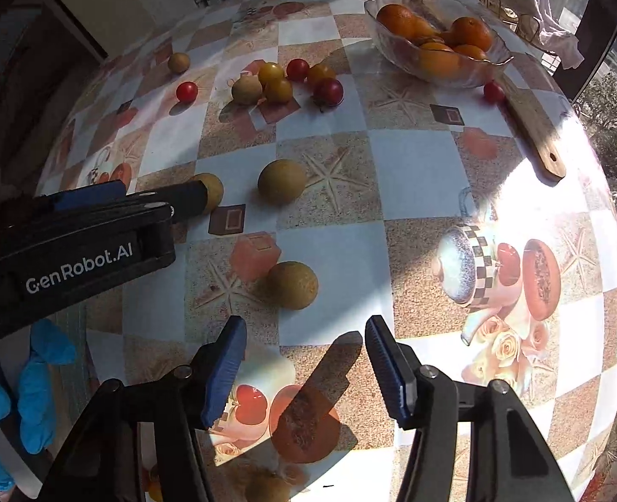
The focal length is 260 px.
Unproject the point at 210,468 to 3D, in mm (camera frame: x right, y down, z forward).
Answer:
(-66, 148, 121)

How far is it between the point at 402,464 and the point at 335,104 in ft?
0.78

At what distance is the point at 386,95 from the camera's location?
166 mm

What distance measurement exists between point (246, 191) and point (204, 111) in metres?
0.10

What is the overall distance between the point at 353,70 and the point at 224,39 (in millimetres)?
178

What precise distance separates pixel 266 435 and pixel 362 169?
0.17 m

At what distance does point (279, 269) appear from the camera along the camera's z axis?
126 millimetres

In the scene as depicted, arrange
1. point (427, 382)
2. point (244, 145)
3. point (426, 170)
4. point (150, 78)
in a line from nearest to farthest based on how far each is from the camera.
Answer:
point (427, 382)
point (426, 170)
point (244, 145)
point (150, 78)

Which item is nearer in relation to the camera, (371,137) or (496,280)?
(496,280)

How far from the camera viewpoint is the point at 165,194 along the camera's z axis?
0.10 metres

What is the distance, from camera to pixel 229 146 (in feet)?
0.57

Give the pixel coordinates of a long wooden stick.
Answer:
(535, 128)

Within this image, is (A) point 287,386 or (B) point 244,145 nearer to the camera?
(A) point 287,386

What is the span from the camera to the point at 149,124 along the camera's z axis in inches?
7.95

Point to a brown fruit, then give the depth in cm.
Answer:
(292,284), 12.2 cm

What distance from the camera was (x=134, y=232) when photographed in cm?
6.3

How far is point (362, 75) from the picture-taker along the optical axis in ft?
0.57

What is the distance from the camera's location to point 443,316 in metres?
0.13

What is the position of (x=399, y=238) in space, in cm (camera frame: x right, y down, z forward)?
(5.1, -0.7, 14.0)
